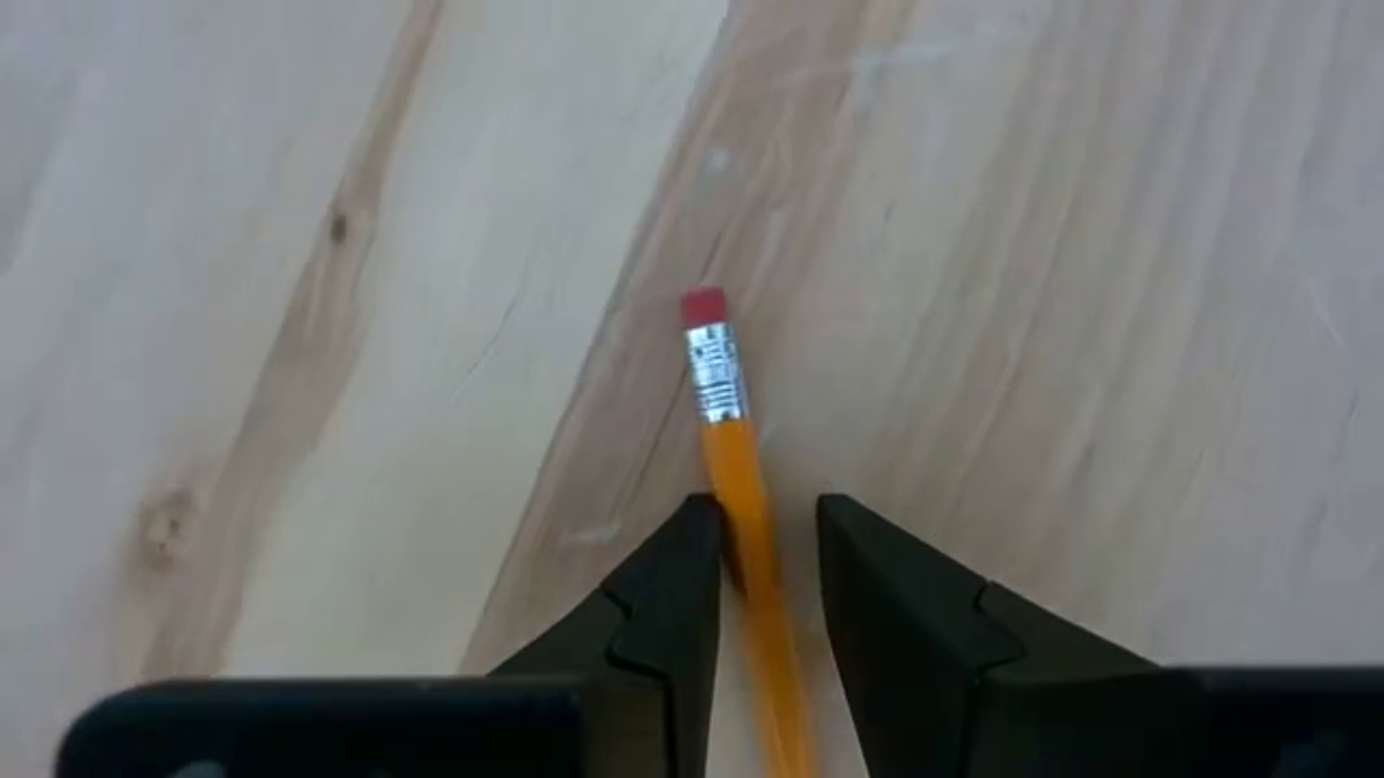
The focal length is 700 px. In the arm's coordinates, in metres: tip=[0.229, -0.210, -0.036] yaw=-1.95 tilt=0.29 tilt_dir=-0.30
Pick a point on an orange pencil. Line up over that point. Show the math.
Orange pencil: pixel (719, 379)
Where the gripper would land: (762, 518)
Gap right in the picture ≈ -0.007 m
Gap up in the picture ≈ 0.023 m
Picture right, in the arm's axes = (cos(yaw), sin(yaw)) = (cos(-1.95), sin(-1.95)) = (-0.370, -0.929)
Picture up, in the arm's axes = (-sin(yaw), cos(yaw)) = (0.929, -0.370)
Move = gap right × picture right + gap up × picture up = -0.007 × (-0.370, -0.929) + 0.023 × (0.929, -0.370) = (0.024, -0.002) m
Goal = tip + move = (0.229, -0.210) + (0.024, -0.002) = (0.253, -0.212) m
Length of the move = √(0.024² + (-0.002)²) = 0.024 m
Lined up before moving (within 0.02 m)? 0.024 ≥ 0.02, so no
